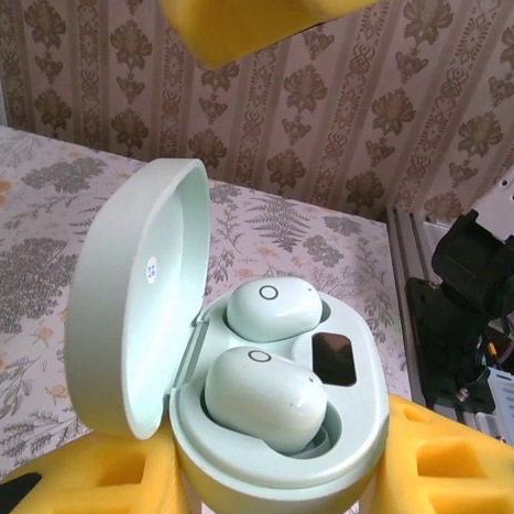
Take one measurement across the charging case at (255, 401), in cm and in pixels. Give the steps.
Physical size ~ 5.7 cm
Endpoints: (86, 237), (356, 499)
Size in pixels = sqrt((356 - 86)**2 + (499 - 237)**2) = 376 px
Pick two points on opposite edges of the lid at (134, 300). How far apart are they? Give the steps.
Physical size ~ 4.5 cm
Endpoints: (111, 433), (160, 160)
Size in pixels = sqrt((160 - 111)**2 + (433 - 160)**2) = 277 px
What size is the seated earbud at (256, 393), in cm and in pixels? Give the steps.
Physical size ~ 2.0 cm
Endpoints: (209, 371), (321, 423)
Size in pixels = sqrt((321 - 209)**2 + (423 - 371)**2) = 123 px
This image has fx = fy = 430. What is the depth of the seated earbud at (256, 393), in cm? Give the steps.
Depth = focal length * physical size / size in pixels = 430 * 2.0 / 123 = 7.0 cm
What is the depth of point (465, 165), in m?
0.693
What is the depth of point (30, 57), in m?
0.704
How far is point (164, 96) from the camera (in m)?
0.705
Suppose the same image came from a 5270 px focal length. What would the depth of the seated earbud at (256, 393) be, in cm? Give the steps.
Depth = focal length * physical size / size in pixels = 5270 * 2.0 / 123 = 85.7 cm
